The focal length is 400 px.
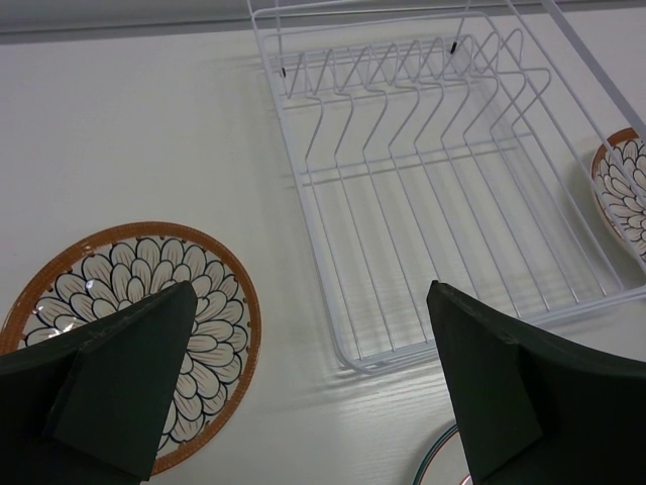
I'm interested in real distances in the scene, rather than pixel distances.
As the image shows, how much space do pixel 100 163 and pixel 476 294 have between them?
0.42 m

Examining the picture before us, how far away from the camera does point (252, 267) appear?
383mm

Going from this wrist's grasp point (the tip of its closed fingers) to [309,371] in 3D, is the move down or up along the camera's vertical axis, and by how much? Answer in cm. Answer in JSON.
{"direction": "down", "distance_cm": 9.3}

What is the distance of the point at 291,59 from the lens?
514 millimetres

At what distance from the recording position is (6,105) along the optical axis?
0.45 metres

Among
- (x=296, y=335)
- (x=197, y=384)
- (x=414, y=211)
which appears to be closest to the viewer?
(x=197, y=384)

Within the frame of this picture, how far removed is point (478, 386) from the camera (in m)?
0.10

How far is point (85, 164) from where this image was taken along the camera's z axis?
42.4 cm

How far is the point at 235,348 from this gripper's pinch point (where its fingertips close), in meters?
0.21

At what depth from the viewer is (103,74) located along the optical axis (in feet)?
1.59

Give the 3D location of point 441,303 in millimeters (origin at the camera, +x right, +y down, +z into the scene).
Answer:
(39, 20, 133)

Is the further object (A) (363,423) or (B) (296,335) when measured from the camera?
(B) (296,335)

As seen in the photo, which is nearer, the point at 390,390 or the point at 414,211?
the point at 390,390

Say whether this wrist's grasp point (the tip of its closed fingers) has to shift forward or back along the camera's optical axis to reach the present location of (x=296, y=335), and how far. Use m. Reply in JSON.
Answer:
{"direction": "forward", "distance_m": 0.207}

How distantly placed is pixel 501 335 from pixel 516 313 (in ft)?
1.06

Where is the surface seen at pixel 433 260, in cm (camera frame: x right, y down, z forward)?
(10.7, 1.7, 39.7)

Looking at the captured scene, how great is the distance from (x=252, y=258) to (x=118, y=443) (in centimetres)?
29.5

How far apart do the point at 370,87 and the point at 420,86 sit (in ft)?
0.21

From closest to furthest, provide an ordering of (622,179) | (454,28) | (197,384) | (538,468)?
(538,468), (197,384), (622,179), (454,28)

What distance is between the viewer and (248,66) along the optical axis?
1.653 feet

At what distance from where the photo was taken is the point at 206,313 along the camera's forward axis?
353mm

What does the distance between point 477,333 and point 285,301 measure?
11.08 inches

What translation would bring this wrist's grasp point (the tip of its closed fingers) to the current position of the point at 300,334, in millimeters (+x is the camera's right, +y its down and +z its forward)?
(-17, 64, 207)

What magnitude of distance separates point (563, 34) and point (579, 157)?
229 mm

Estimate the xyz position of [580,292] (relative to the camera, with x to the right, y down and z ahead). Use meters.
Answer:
(0.254, 0.050, 0.392)

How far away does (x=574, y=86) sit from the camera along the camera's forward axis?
52.6 centimetres

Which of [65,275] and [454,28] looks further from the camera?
[454,28]
